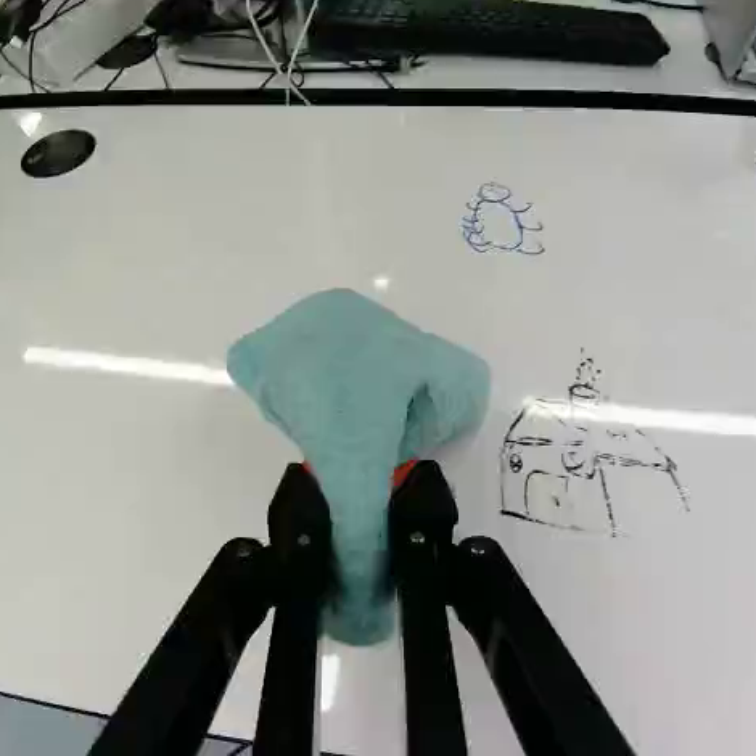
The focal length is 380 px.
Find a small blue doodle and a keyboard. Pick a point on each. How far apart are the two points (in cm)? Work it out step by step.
Small blue doodle: pixel (502, 224), depth ≈ 36.9 cm
Keyboard: pixel (488, 29), depth ≈ 46.4 cm
Difference across the image ≈ 28.6 cm
Depth difference = 46.4 - 36.9 = 9.5 cm
Straight-line distance = sqrt(difference across the image^2 + depth difference^2) = sqrt(28.6^2 + 9.5^2) = 30.1 cm
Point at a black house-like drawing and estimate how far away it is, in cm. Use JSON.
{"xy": [584, 468], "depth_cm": 26.6}
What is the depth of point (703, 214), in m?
0.363
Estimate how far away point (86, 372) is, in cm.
32.0
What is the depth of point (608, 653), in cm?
22.0
